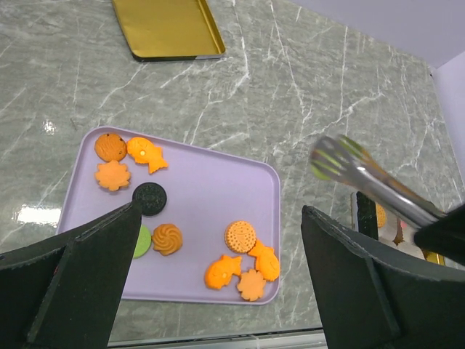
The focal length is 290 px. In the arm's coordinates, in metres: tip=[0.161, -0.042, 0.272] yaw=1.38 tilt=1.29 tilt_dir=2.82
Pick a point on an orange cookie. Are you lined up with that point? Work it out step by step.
Orange cookie: pixel (110, 145)
Where the gripper would land if it went straight down: (145, 257)
Gap right in the picture ≈ -0.067 m
Gap up in the picture ≈ 0.144 m
Picture right, in the arm's axes = (cos(yaw), sin(yaw)) = (cos(1.38), sin(1.38)) = (0.190, 0.982)
Picture up, in the arm's axes = (-sin(yaw), cos(yaw)) = (-0.982, 0.190)
Move = gap right × picture right + gap up × picture up = -0.067 × (0.190, 0.982) + 0.144 × (-0.982, 0.190) = (-0.154, -0.038) m
Target = tip + move = (0.161, -0.042) + (-0.154, -0.038) = (0.007, -0.080) m
Length of the move = √((-0.154)² + (-0.038)²) = 0.159 m
Lined up (within 0.02 m)? 0.159 ≥ 0.02, so no
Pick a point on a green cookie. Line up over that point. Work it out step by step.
Green cookie: pixel (144, 240)
Where the gripper would land if it went straight down: (145, 257)
Gap right in the picture ≈ -0.005 m
Gap up in the picture ≈ 0.020 m
Picture right, in the arm's axes = (cos(yaw), sin(yaw)) = (cos(1.38), sin(1.38)) = (0.190, 0.982)
Picture up, in the arm's axes = (-sin(yaw), cos(yaw)) = (-0.982, 0.190)
Move = gap right × picture right + gap up × picture up = -0.005 × (0.190, 0.982) + 0.020 × (-0.982, 0.190) = (-0.021, -0.001) m
Target = tip + move = (0.161, -0.042) + (-0.021, -0.001) = (0.140, -0.043) m
Length of the move = √((-0.021)² + (-0.001)²) = 0.021 m
Already lined up (within 0.02 m)? 0.021 ≥ 0.02, so no
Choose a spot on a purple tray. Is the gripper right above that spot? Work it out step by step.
Purple tray: pixel (215, 189)
Where the gripper would land if it went straight down: (145, 257)
Gap right in the picture ≈ 0.092 m
Gap up in the picture ≈ 0.107 m
Picture right, in the arm's axes = (cos(yaw), sin(yaw)) = (cos(1.38), sin(1.38)) = (0.190, 0.982)
Picture up, in the arm's axes = (-sin(yaw), cos(yaw)) = (-0.982, 0.190)
Move = gap right × picture right + gap up × picture up = 0.092 × (0.190, 0.982) + 0.107 × (-0.982, 0.190) = (-0.088, 0.111) m
Target = tip + move = (0.161, -0.042) + (-0.088, 0.111) = (0.073, 0.069) m
Length of the move = √((-0.088)² + 0.111²) = 0.142 m
Lined up (within 0.02 m)? 0.142 ≥ 0.02, so no
